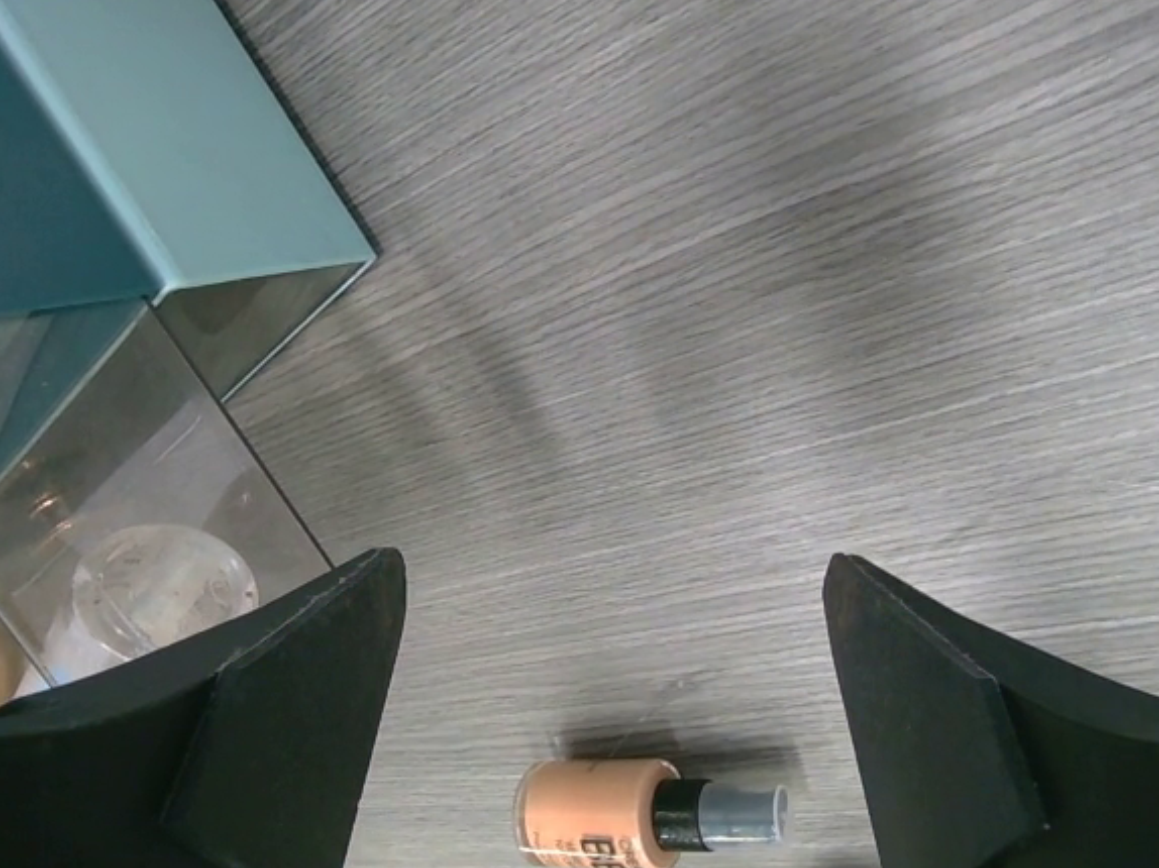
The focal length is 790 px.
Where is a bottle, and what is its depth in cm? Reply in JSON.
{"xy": [588, 814], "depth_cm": 26.4}
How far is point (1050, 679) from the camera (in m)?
0.085
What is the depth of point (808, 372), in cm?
21.9
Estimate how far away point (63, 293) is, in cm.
16.8
